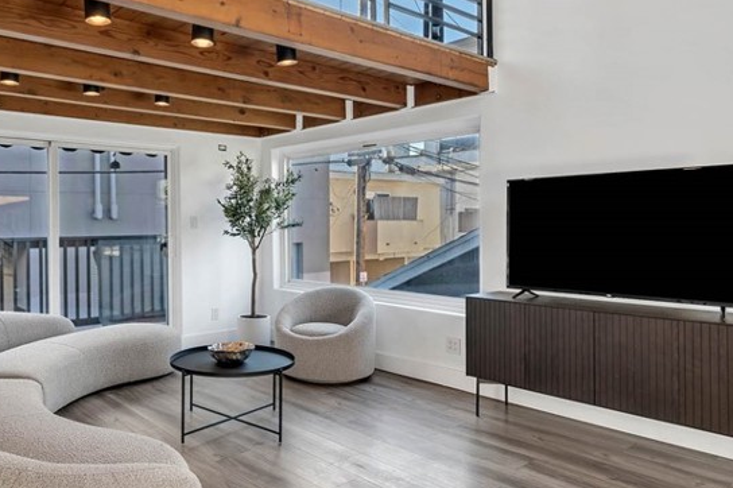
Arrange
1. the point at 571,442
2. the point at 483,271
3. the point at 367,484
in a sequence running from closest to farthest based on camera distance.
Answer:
1. the point at 367,484
2. the point at 571,442
3. the point at 483,271

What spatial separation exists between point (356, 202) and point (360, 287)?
84 cm

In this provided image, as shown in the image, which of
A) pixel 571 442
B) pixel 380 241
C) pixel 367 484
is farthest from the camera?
pixel 380 241

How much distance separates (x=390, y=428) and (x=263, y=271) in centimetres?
312

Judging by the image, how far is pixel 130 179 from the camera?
554cm

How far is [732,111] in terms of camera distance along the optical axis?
350 centimetres

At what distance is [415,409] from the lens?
13.7 feet

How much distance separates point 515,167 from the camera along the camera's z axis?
435 cm

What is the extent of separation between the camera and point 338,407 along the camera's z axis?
13.5 feet

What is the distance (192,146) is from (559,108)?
11.7 feet

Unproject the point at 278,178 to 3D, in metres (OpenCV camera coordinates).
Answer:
(-1.04, -0.75, 6.44)

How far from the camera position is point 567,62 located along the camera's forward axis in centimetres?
407

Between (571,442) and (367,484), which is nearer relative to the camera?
(367,484)

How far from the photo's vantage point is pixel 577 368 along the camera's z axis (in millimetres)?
3652

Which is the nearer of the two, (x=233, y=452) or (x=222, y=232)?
(x=233, y=452)

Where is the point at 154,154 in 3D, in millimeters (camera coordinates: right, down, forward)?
(-2227, -938, 5699)

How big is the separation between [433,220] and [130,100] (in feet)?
8.94

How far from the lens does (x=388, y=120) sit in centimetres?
518

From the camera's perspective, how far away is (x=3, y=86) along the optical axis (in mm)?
3651

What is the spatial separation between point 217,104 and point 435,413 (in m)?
3.00

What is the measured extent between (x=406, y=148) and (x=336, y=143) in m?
0.79

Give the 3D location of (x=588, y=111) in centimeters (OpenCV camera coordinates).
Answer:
(136, -86, 400)
